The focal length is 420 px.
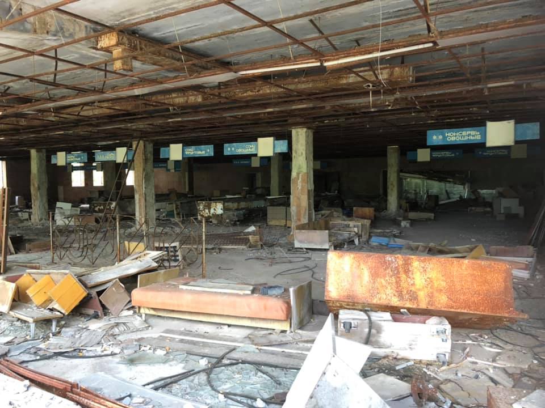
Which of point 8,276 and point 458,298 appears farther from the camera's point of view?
point 8,276

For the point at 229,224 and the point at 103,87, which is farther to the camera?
the point at 229,224

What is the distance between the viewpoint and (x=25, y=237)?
55.1 ft

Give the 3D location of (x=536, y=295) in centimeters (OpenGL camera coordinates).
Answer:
(510, -177, -813)

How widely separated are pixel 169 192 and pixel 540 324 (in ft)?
77.6

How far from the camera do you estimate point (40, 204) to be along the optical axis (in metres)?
21.8

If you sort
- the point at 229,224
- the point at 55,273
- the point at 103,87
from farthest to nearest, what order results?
the point at 229,224 > the point at 103,87 > the point at 55,273

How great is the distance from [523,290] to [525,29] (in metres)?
5.27

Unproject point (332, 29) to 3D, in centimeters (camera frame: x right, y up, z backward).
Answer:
(94, 272, -657)

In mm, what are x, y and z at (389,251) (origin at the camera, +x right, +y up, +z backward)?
(3552, -1436, -12766)

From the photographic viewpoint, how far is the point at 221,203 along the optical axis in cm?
2031

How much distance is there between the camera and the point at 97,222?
20.3 metres

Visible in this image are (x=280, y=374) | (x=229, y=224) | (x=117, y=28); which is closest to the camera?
(x=280, y=374)

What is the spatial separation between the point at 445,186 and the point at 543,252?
19265mm

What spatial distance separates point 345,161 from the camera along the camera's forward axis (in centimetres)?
3331

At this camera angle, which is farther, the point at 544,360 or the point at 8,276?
the point at 8,276

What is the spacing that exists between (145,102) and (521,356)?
29.8 ft

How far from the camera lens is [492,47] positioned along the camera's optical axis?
24.4 feet

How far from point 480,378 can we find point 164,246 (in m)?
8.54

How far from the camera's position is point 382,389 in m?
4.42

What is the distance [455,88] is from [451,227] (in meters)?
11.0

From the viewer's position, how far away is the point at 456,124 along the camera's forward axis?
15.8 m

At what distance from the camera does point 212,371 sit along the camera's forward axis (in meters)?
5.07
